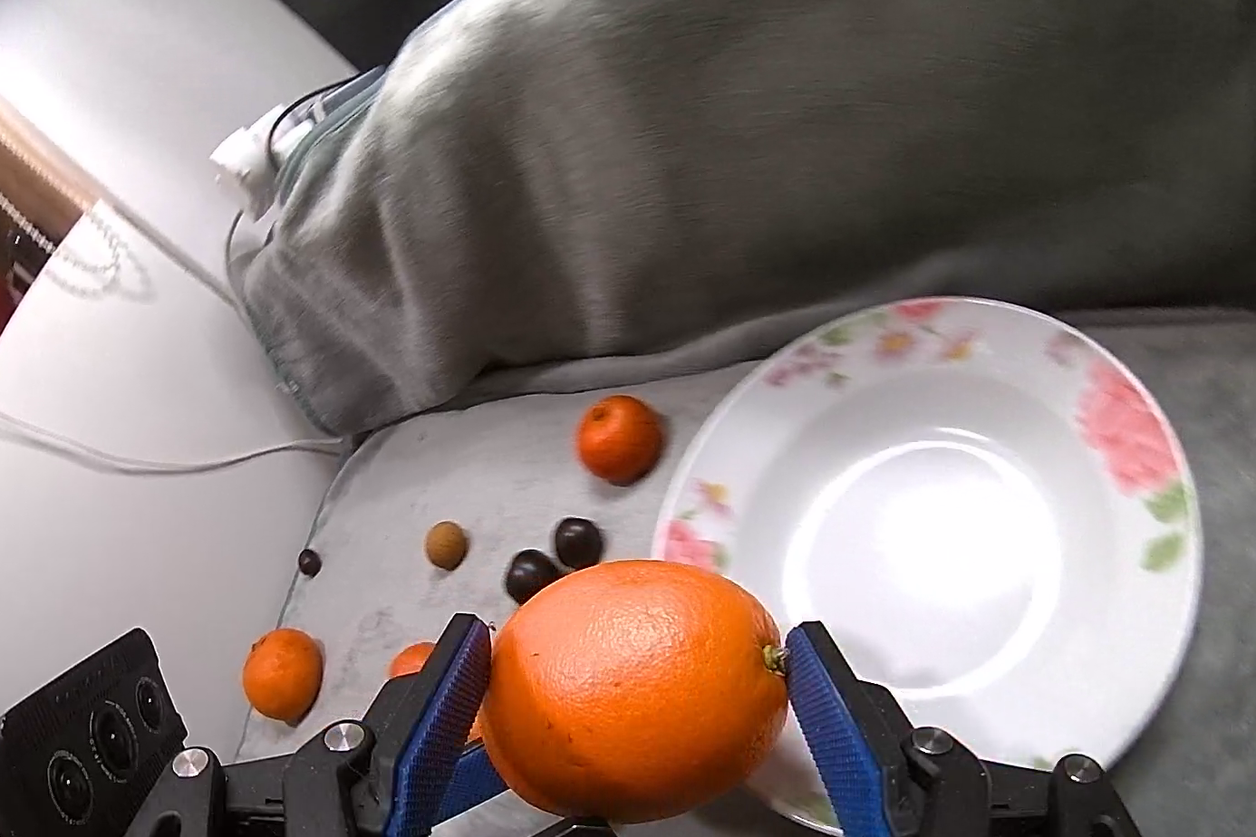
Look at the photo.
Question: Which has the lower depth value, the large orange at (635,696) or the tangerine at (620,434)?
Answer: The large orange

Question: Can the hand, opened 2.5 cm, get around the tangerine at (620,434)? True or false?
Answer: False

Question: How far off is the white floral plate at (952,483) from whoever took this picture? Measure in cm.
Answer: 16.7 cm

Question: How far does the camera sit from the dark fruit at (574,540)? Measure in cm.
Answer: 24.7 cm

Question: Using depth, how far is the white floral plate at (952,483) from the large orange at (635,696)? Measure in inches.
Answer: 5.2 in

